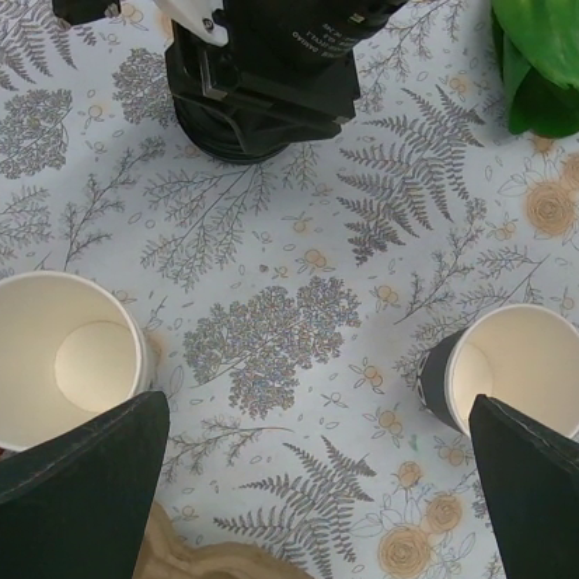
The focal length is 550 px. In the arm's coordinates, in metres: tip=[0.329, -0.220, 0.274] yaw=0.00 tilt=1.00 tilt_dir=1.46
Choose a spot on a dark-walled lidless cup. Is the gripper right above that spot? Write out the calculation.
Dark-walled lidless cup: pixel (518, 372)
Going straight down, the gripper lands at: (267, 405)
Error right in the image: about 0.170 m
Error up in the image: about 0.022 m
Image right, in the arm's axes = (cos(yaw), sin(yaw)) = (cos(0.00), sin(0.00)) = (1.000, 0.000)
Image up, in the arm's axes = (-sin(yaw), cos(yaw)) = (0.000, 1.000)
Move = error right * image right + error up * image up = 0.170 * (1.000, 0.000) + 0.022 * (0.000, 1.000) = (0.170, 0.022) m
Goal = tip + move = (0.329, -0.220) + (0.170, 0.022) = (0.499, -0.198) m
Distance to move = sqrt(0.170^2 + 0.022^2) = 0.171 m
Lined up (within 0.02 m)? 0.171 >= 0.02, so no
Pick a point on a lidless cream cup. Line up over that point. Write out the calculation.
Lidless cream cup: pixel (41, 358)
Going straight down, the gripper lands at: (267, 405)
Error right in the image: about -0.142 m
Error up in the image: about 0.028 m
Image right, in the arm's axes = (cos(yaw), sin(yaw)) = (cos(0.00), sin(0.00)) = (1.000, 0.000)
Image up, in the arm's axes = (-sin(yaw), cos(yaw)) = (0.000, 1.000)
Move = error right * image right + error up * image up = -0.142 * (1.000, 0.000) + 0.028 * (0.000, 1.000) = (-0.142, 0.028) m
Goal = tip + move = (0.329, -0.220) + (-0.142, 0.028) = (0.187, -0.192) m
Distance to move = sqrt((-0.142)^2 + 0.028^2) = 0.145 m
Lined up before the move (within 0.02 m)? 0.145 >= 0.02, so no
